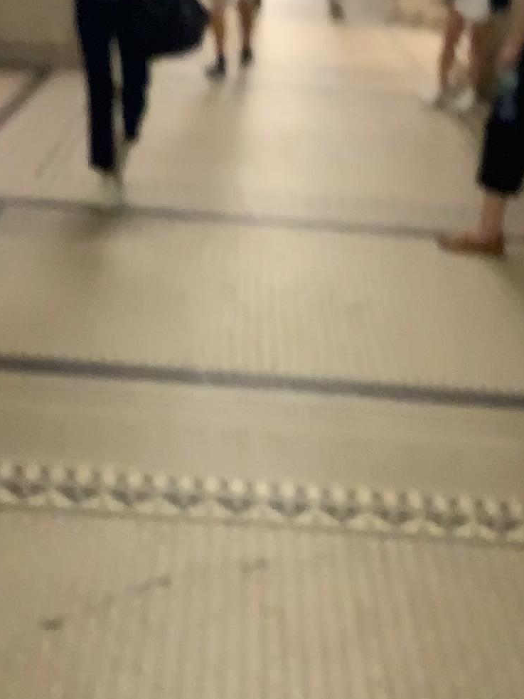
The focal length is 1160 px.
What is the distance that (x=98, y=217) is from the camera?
15.6 ft

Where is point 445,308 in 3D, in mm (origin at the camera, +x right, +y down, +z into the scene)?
(649, -145, 4106)

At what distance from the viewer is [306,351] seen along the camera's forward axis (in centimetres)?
367

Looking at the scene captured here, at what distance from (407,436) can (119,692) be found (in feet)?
4.27

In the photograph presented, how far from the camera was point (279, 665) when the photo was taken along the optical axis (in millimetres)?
2265

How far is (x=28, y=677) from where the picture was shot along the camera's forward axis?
2172 mm

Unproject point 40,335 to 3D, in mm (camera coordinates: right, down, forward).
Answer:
(-697, -44, 3625)

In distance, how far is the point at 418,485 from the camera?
2959mm

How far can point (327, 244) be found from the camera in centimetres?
460

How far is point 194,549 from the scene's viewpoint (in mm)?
2617

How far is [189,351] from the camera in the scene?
142 inches

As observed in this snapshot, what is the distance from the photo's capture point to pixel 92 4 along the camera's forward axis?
476 centimetres

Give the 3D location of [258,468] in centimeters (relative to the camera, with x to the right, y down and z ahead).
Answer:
(-1, 30, 297)
